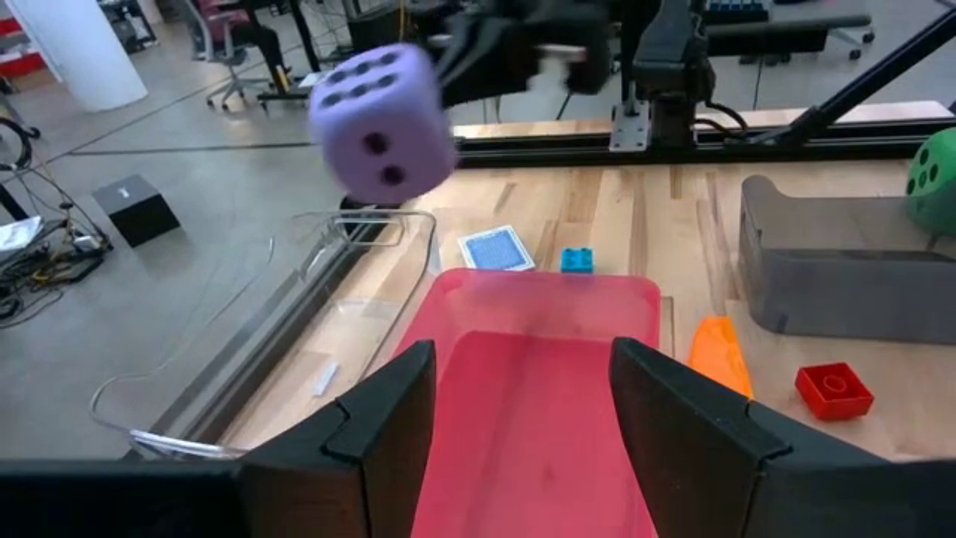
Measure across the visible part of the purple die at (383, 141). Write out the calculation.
Physical span ~ 10.5 cm
Endpoints: (358, 54), (401, 201)
Span in pixels = sqrt((401 - 358)**2 + (201 - 54)**2) = 153 px
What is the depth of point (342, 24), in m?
4.680
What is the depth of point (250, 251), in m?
2.453
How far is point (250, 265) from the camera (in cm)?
235.2
